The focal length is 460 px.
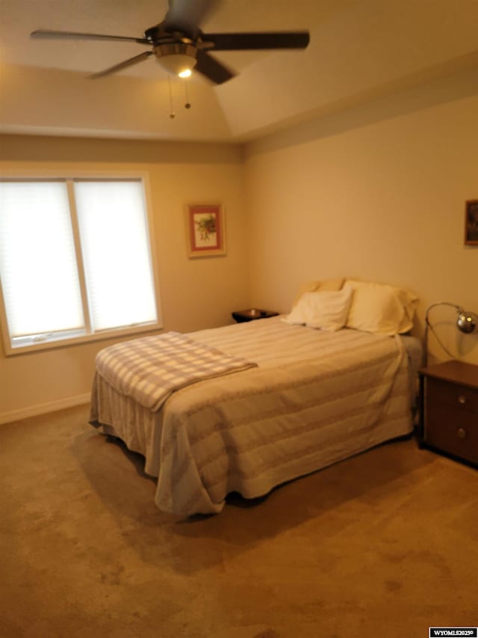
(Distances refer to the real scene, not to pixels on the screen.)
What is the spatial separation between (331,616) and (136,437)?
1569 mm

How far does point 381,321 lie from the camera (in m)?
3.34

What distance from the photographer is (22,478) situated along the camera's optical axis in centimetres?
302

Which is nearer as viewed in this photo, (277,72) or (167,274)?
(277,72)

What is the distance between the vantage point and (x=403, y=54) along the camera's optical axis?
2811 mm

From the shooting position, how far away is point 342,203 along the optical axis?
392 centimetres

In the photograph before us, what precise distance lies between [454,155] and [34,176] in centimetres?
324

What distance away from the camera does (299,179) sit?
4312mm

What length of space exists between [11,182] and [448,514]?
3.93 m

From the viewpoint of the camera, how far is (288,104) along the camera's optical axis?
3701 millimetres

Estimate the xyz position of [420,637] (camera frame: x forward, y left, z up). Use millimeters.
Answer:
(1679, -655, -1151)

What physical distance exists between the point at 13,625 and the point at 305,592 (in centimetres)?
117

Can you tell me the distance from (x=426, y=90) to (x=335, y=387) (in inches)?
82.9

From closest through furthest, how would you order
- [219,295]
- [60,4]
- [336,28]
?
[60,4] < [336,28] < [219,295]

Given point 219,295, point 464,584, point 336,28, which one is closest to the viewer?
point 464,584

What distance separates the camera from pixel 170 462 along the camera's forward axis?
2.37 metres

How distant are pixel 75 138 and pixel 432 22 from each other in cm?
288

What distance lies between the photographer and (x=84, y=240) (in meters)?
4.21

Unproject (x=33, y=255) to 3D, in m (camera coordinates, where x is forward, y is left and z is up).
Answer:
(4.00, 1.77, 0.55)

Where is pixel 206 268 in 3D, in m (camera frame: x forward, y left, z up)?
(4.88, 0.34, 0.53)

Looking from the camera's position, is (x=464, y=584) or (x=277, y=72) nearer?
(x=464, y=584)

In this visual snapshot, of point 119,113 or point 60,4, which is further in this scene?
point 119,113

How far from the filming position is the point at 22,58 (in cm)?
314
